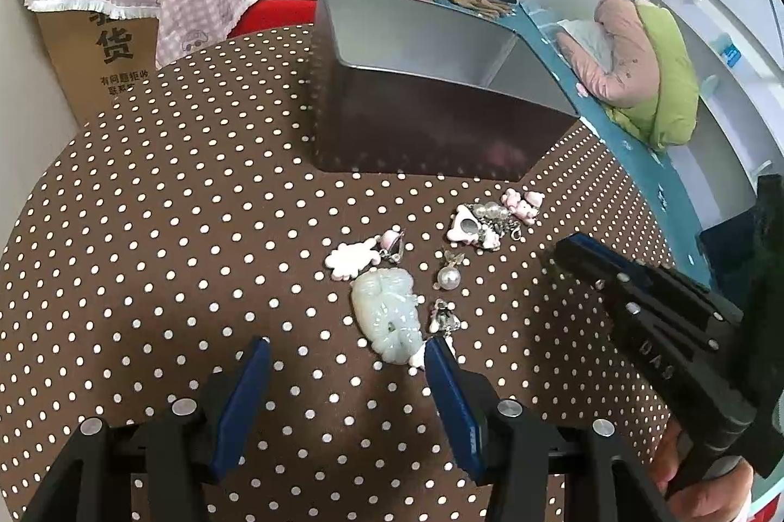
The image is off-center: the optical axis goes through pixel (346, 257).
### In cm, what is the displacement from the camera's optical center to the pearl drop? Use the axes x right, y down, z forward.
(4.8, 0.9, 15.9)

### What would the coordinates of the pale jade pendant be in the camera's reference frame (x right, y down, z forward), in cm?
(1.7, 2.6, 14.4)

